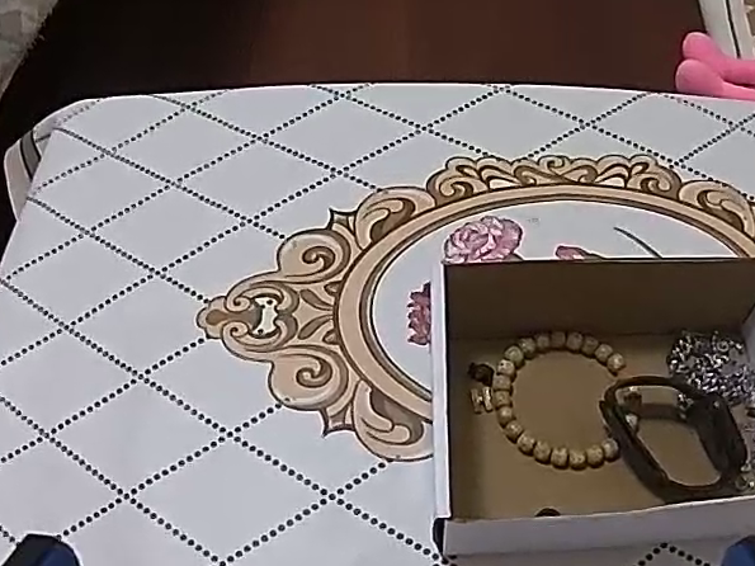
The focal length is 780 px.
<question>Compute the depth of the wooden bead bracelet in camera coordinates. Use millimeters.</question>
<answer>394 mm.</answer>
